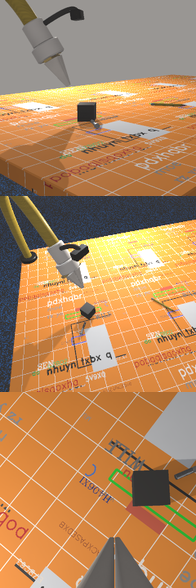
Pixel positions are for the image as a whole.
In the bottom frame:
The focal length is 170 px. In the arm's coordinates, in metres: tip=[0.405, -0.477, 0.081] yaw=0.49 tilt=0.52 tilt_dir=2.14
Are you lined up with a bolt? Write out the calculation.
Bolt: pixel (193, 469)
Spot straight below the gripper: (117, 531)
Error right in the picture ≈ 0.105 m
Error up in the picture ≈ 0.082 m
Picture right, in the arm's axes = (cos(yaw), sin(yaw)) = (cos(0.49), sin(0.49)) = (0.882, 0.471)
Picture up, in the arm's axes = (-sin(yaw), cos(yaw)) = (-0.471, 0.882)
Move = error right × picture right + error up × picture up = 0.105 × (0.882, 0.471) + 0.082 × (-0.471, 0.882) = (0.054, 0.122) m
Target = tip + move = (0.405, -0.477) + (0.054, 0.122) = (0.459, -0.355) m
Length of the move = √(0.054² + 0.122²) = 0.133 m
Lined up (within 0.02 m)? 0.133 ≥ 0.02, so no
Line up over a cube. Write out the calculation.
Cube: pixel (150, 488)
Spot straight below the gripper: (117, 531)
Error right in the picture ≈ 0.041 m
Error up in the picture ≈ 0.054 m
Picture right, in the arm's axes = (cos(yaw), sin(yaw)) = (cos(0.49), sin(0.49)) = (0.882, 0.471)
Picture up, in the arm's axes = (-sin(yaw), cos(yaw)) = (-0.471, 0.882)
Move = error right × picture right + error up × picture up = 0.041 × (0.882, 0.471) + 0.054 × (-0.471, 0.882) = (0.011, 0.067) m
Target = tip + move = (0.405, -0.477) + (0.011, 0.067) = (0.416, -0.410) m
Length of the move = √(0.011² + 0.067²) = 0.068 m
Lined up before the move (within 0.02 m)? 0.068 ≥ 0.02, so no
